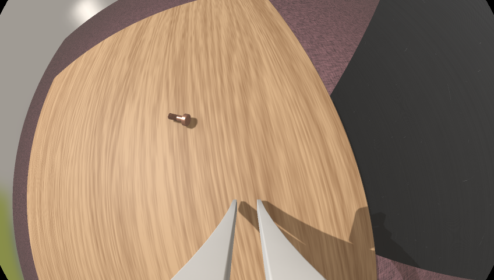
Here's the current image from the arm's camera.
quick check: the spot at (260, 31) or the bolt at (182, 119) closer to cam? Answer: bolt at (182, 119)
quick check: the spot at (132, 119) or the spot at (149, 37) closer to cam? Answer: spot at (132, 119)
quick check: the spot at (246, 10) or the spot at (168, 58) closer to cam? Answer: spot at (168, 58)
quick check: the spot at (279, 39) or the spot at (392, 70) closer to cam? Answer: spot at (279, 39)
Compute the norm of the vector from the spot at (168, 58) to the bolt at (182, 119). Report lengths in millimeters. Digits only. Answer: 111
